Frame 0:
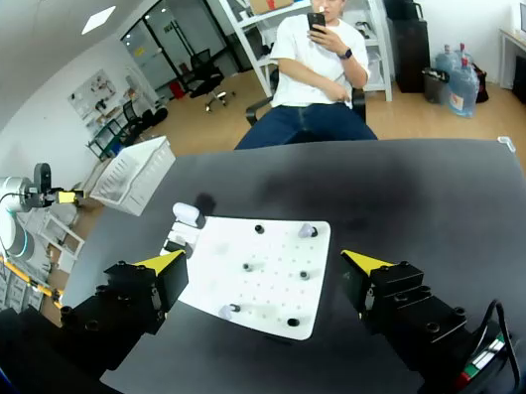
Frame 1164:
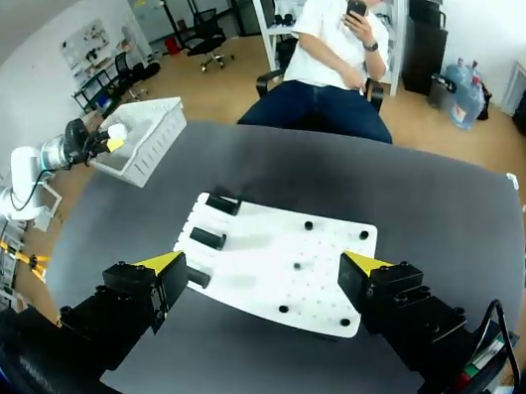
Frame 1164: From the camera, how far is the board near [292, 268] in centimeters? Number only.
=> 27
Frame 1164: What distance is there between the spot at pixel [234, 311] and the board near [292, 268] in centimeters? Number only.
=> 10
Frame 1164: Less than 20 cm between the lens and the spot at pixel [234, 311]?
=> No
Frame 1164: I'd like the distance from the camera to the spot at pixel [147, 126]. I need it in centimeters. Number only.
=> 58
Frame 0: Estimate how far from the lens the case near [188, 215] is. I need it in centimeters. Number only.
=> 34
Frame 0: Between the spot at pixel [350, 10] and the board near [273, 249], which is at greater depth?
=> spot at pixel [350, 10]
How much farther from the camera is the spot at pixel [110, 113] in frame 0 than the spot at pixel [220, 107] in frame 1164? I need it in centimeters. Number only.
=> 146
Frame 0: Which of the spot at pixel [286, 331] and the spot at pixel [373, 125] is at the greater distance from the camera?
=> spot at pixel [373, 125]
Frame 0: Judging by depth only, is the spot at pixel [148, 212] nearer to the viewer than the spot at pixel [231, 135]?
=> Yes
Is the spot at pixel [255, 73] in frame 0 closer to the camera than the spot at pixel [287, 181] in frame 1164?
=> No
